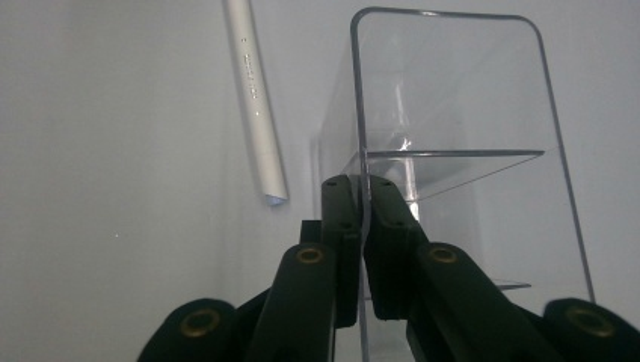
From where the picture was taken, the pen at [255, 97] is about 184 millimetres away.
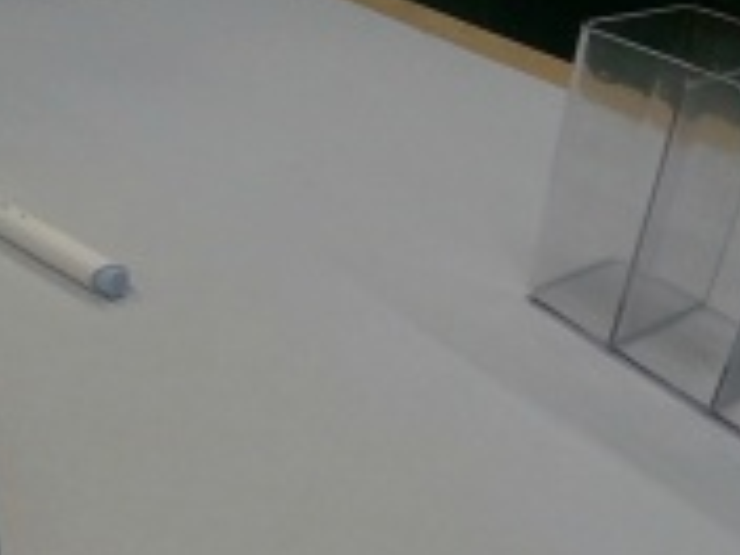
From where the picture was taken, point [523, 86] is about 552 millimetres away.
